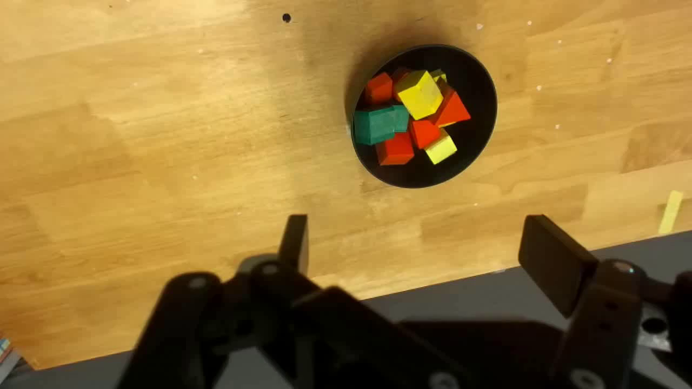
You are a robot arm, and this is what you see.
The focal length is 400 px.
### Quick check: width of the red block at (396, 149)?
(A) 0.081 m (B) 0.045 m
B

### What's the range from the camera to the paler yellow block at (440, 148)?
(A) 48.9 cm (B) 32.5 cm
A

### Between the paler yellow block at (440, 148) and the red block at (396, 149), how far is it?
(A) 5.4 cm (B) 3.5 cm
A

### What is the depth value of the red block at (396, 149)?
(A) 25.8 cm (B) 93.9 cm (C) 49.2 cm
C

